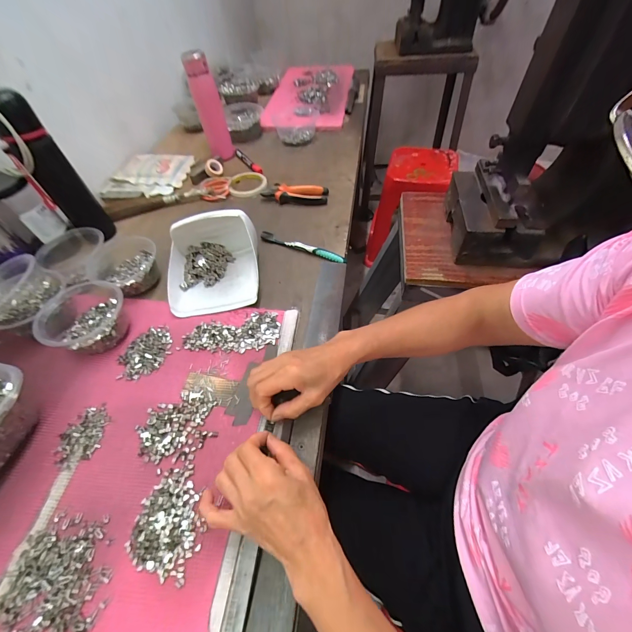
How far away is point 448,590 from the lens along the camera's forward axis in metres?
0.397

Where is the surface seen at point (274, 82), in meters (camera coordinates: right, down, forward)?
(-0.150, -0.852, 1.092)

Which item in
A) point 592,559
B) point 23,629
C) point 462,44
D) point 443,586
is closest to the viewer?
point 592,559

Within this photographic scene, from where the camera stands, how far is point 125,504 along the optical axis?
33.4cm

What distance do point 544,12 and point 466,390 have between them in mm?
1924

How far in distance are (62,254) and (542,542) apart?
0.878 metres

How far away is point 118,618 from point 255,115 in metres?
1.075

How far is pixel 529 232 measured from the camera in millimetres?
517

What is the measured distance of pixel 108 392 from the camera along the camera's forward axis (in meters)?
0.416

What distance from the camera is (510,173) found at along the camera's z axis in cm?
50.7

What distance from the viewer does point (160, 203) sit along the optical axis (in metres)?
0.691

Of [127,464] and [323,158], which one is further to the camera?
[323,158]

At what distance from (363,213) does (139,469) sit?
1.647 meters

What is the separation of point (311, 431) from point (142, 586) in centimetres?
21.8

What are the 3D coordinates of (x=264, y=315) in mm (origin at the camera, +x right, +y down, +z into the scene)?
(-81, -1, 474)

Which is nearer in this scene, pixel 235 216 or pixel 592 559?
pixel 592 559

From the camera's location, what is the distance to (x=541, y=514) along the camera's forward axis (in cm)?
24.8

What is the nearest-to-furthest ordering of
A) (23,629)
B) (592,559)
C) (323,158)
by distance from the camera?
(592,559), (23,629), (323,158)

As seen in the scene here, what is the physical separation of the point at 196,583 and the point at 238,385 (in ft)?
0.670

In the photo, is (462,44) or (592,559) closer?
(592,559)

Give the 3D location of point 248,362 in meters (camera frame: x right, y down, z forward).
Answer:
(-0.098, 0.067, 0.433)

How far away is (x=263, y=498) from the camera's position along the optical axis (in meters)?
0.267

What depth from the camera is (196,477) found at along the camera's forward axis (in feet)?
1.134
